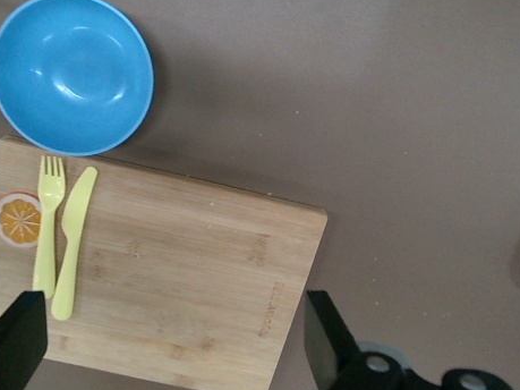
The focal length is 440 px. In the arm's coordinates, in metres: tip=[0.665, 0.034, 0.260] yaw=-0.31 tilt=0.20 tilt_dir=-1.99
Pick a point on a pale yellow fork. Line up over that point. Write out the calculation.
Pale yellow fork: at (50, 188)
Where the gripper would land: (199, 119)
Error right in the image: about -0.143 m
Error up in the image: about -0.062 m
Image right, in the arm's axes = (cos(yaw), sin(yaw)) = (cos(-0.31), sin(-0.31)) = (0.952, -0.305)
Image up, in the arm's axes = (-sin(yaw), cos(yaw)) = (0.305, 0.952)
Move = error right * image right + error up * image up = -0.143 * (0.952, -0.305) + (-0.062) * (0.305, 0.952) = (-0.155, -0.015) m
Goal = tip + move = (0.665, 0.034) + (-0.155, -0.015) = (0.510, 0.019) m
Distance to move = sqrt((-0.155)^2 + (-0.015)^2) = 0.156 m
Lined up already (within 0.02 m)? 0.156 >= 0.02, so no
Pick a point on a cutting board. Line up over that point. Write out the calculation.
Cutting board: at (194, 268)
Where the gripper would land: (199, 119)
Error right in the image: about -0.008 m
Error up in the image: about -0.153 m
Image right, in the arm's axes = (cos(yaw), sin(yaw)) = (cos(-0.31), sin(-0.31)) = (0.952, -0.305)
Image up, in the arm's axes = (-sin(yaw), cos(yaw)) = (0.305, 0.952)
Move = error right * image right + error up * image up = -0.008 * (0.952, -0.305) + (-0.153) * (0.305, 0.952) = (-0.054, -0.143) m
Goal = tip + move = (0.665, 0.034) + (-0.054, -0.143) = (0.611, -0.109) m
Distance to move = sqrt((-0.054)^2 + (-0.143)^2) = 0.153 m
Lined up already (within 0.02 m)? 0.153 >= 0.02, so no
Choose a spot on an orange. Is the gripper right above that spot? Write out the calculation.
Orange: at (17, 211)
Where the gripper would land: (199, 119)
Error right in the image: about -0.180 m
Error up in the image: about -0.086 m
Image right, in the arm's axes = (cos(yaw), sin(yaw)) = (cos(-0.31), sin(-0.31)) = (0.952, -0.305)
Image up, in the arm's axes = (-sin(yaw), cos(yaw)) = (0.305, 0.952)
Move = error right * image right + error up * image up = -0.180 * (0.952, -0.305) + (-0.086) * (0.305, 0.952) = (-0.198, -0.027) m
Goal = tip + move = (0.665, 0.034) + (-0.198, -0.027) = (0.467, 0.007) m
Distance to move = sqrt((-0.198)^2 + (-0.027)^2) = 0.200 m
Lined up (within 0.02 m)? 0.200 >= 0.02, so no
